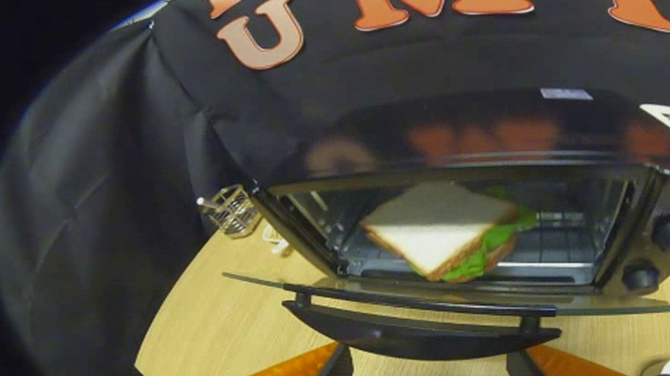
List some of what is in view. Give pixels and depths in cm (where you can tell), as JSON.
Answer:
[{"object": "black toaster oven", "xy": [475, 138], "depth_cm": 20.9}, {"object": "small wire rack", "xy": [231, 210]}]

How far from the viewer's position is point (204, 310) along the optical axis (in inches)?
21.82

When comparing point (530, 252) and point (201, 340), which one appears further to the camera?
point (201, 340)

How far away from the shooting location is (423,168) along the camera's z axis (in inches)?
7.69

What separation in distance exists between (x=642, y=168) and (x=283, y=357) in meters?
0.459

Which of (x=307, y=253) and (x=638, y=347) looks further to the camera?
(x=307, y=253)

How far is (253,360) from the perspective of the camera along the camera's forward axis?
0.377 meters

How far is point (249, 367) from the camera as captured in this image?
1.205 feet

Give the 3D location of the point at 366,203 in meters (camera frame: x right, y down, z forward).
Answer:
(0.042, 0.023, 0.405)

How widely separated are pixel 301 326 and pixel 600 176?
417 millimetres

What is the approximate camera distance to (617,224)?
0.463 ft

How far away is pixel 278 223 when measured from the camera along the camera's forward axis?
1.078 ft

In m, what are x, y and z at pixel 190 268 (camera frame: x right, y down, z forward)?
(-0.419, 0.224, 0.754)

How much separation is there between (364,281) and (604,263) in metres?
0.287

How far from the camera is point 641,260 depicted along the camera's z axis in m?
0.132

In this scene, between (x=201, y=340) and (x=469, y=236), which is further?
(x=201, y=340)

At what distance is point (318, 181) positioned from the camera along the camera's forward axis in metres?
0.253

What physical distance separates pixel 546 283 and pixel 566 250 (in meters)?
0.046
